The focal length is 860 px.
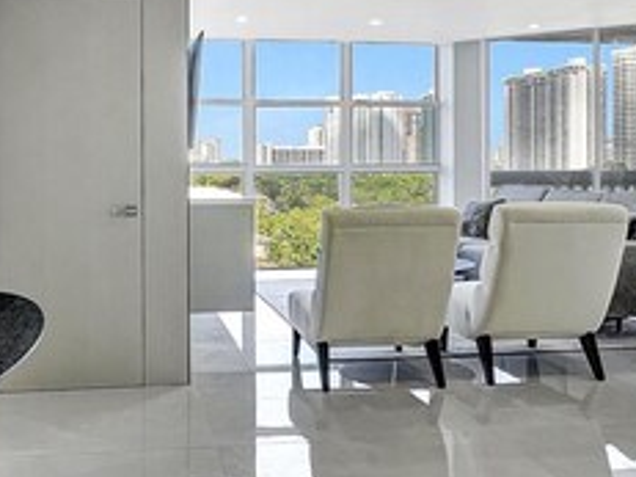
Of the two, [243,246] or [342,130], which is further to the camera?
[342,130]

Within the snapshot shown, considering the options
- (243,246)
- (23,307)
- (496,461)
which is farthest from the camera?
(243,246)

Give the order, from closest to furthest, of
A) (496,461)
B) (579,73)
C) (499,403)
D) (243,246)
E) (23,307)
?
1. (23,307)
2. (496,461)
3. (499,403)
4. (243,246)
5. (579,73)

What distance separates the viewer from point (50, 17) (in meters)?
4.17

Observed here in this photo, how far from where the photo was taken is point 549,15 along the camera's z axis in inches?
299

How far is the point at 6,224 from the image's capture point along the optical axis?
4265 millimetres

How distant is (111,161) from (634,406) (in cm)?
278

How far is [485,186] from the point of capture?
30.2ft

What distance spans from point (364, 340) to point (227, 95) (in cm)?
508

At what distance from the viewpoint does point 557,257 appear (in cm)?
451

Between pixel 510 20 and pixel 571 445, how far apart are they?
16.4 feet

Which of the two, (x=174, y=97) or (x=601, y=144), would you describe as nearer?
(x=174, y=97)

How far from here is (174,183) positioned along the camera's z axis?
4.42 metres

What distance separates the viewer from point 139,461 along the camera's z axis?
3437 millimetres

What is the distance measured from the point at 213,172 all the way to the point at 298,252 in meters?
1.27

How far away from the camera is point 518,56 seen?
9071 mm

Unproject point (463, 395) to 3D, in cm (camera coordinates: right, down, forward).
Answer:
(70, 76, 445)

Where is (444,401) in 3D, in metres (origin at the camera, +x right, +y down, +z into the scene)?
(0.59, 0.77, 4.36)

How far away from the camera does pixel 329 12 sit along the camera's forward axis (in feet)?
23.7

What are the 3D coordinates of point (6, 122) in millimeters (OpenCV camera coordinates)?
(-1569, -580, 4183)

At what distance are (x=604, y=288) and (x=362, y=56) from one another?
5.25m

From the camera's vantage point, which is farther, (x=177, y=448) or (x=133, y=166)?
(x=133, y=166)

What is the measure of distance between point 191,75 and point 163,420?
1.98 meters
